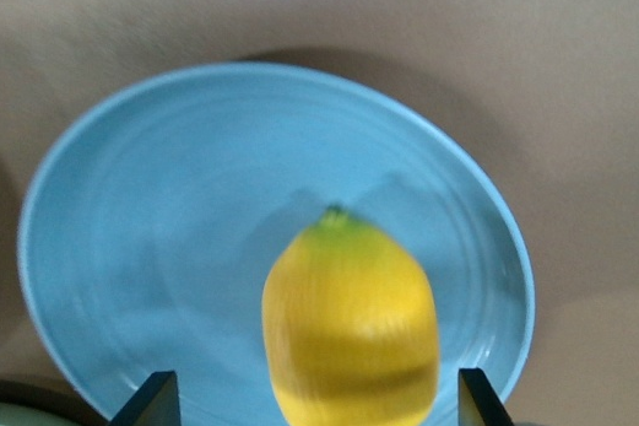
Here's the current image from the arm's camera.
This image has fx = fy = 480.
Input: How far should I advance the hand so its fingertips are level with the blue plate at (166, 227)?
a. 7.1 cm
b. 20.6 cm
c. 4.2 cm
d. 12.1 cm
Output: c
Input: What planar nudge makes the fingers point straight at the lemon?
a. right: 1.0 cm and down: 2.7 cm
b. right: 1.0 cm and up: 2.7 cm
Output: b
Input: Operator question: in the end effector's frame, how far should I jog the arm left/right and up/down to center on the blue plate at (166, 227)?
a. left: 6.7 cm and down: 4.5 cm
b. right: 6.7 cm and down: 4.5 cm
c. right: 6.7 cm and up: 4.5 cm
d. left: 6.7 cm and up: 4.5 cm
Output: d
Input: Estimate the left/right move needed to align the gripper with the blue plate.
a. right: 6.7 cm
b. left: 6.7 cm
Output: b
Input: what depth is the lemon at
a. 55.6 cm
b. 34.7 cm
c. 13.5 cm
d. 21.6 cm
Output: c
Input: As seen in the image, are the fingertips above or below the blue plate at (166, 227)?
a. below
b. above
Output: a
